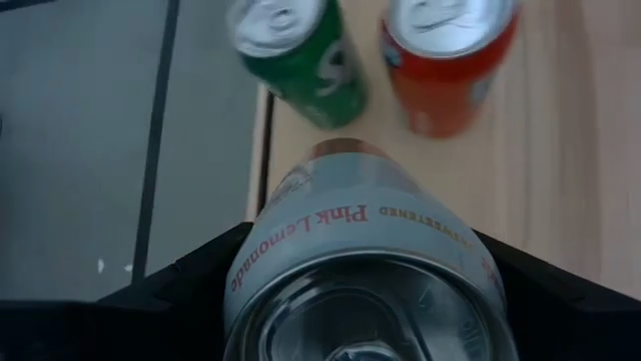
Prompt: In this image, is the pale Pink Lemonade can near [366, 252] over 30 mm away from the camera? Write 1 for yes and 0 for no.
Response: 1

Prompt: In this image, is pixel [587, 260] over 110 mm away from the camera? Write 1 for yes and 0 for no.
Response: 1

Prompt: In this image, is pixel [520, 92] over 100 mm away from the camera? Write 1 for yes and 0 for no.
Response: 1

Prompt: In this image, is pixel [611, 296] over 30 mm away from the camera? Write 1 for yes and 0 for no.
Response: 1

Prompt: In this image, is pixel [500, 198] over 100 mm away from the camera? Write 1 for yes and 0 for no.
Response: 1

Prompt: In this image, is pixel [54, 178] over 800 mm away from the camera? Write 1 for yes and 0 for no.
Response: 1

